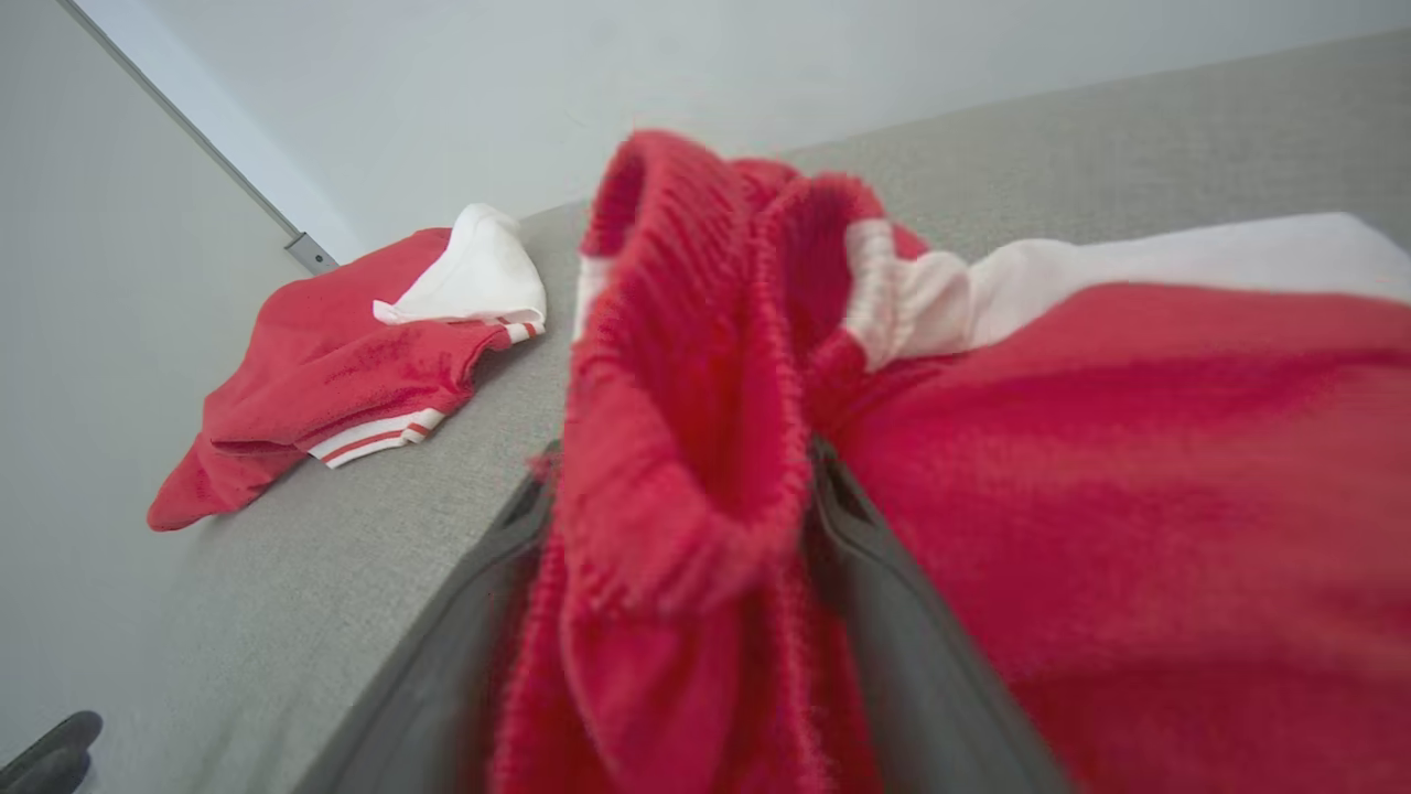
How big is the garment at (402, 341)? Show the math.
Real size ≈ 19.2 cm
Edge pixels: (202, 428), (541, 282)
Apparent size = sqrt((541 - 202)^2 + (428 - 282)^2) = 369 px
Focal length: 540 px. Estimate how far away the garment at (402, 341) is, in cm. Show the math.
Depth = focal length * real size / apparent size = 540 * 19.2 / 369 = 28.1 cm
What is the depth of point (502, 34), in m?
0.52
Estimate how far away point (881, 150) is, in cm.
28.8
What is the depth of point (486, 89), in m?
0.57
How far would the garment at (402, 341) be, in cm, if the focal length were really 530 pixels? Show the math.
Depth = focal length * real size / apparent size = 530 * 19.2 / 369 = 27.6 cm
